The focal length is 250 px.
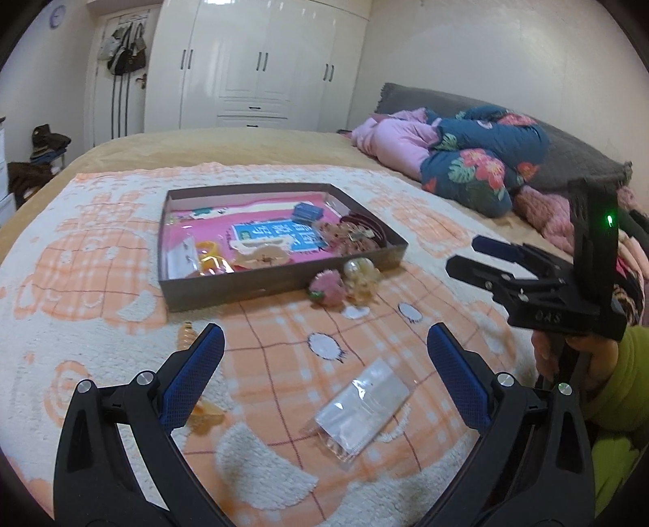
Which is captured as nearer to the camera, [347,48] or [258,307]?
[258,307]

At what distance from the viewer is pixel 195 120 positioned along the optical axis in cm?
201.5

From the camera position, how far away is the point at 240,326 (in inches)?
8.10

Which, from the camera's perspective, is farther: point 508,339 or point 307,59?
point 307,59

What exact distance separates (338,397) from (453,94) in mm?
2137

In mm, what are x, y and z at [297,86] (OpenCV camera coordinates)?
(-292, -1902, 2294)

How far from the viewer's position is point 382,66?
2085 millimetres

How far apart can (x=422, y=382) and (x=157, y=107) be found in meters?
2.807

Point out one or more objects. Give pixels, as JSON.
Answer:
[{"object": "clear plastic packet", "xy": [361, 410]}]

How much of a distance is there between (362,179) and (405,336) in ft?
1.867

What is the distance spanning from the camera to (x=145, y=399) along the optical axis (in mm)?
51

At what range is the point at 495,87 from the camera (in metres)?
1.200

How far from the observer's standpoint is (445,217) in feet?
1.846

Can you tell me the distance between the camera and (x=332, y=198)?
46.9 cm

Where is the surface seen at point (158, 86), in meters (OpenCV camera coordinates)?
(-1.617, -1.675, 1.590)

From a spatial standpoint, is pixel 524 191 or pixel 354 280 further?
pixel 524 191

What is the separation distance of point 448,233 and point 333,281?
354 millimetres

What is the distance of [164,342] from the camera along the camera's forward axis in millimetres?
169
